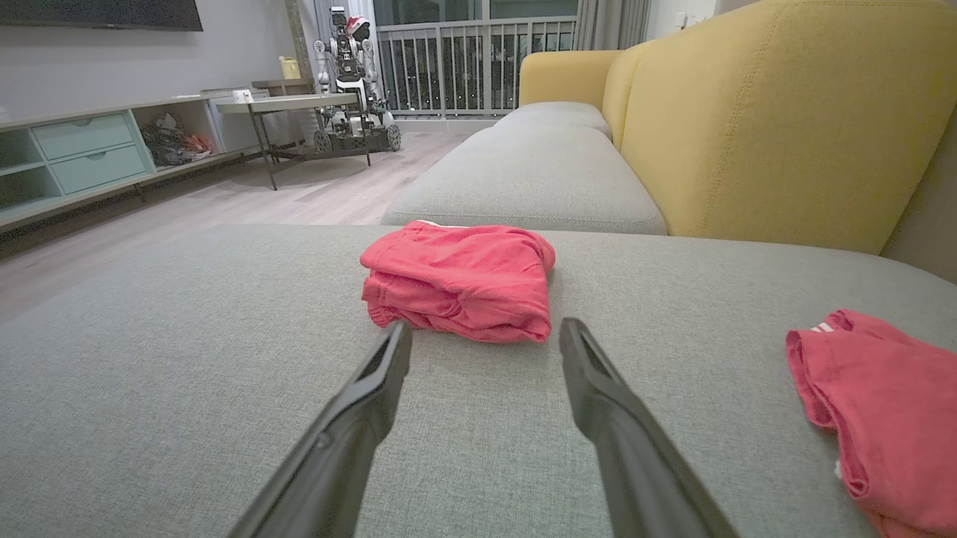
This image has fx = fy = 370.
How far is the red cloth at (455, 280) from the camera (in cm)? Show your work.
Physical size ≈ 13.8 cm
Endpoints: (368, 276), (546, 286)
Size in the image = √((546 - 368)² + (286 - 276)²) = 178 px
Distance from the camera = focal length · physical size / size in the image = 370 · 13.8 / 178 = 28.7 cm
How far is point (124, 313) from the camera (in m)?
0.352
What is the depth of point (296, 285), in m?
0.376
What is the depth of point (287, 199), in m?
2.013
